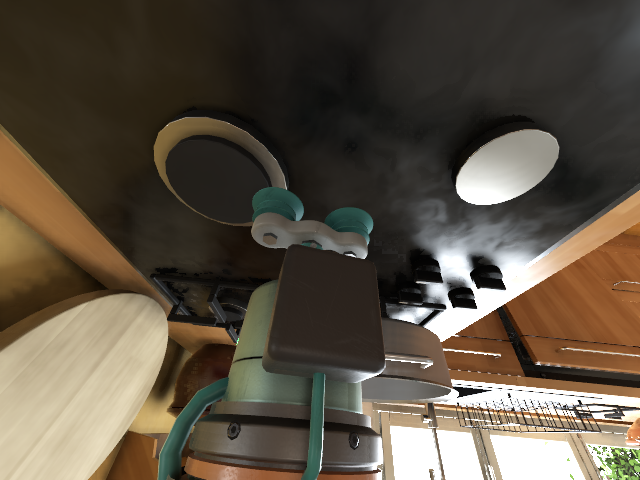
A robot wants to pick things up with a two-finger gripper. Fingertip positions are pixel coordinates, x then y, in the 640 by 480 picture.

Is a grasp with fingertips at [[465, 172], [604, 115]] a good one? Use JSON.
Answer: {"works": false, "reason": "finger_hits_object"}

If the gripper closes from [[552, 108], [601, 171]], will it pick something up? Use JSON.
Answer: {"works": false, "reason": "slips"}

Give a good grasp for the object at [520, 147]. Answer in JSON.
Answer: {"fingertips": [[444, 197], [570, 120]]}

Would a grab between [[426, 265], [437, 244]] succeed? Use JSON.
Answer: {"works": false, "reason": "finger_hits_object"}

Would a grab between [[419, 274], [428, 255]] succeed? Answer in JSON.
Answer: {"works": true}

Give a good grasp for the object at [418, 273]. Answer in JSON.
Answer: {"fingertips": [[401, 262], [448, 272]]}

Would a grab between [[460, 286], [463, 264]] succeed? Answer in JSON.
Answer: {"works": false, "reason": "slips"}

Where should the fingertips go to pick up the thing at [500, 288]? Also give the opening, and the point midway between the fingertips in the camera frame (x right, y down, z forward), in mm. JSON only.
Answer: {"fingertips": [[461, 273], [512, 274]], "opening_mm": 59, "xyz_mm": [201, 41, 282]}

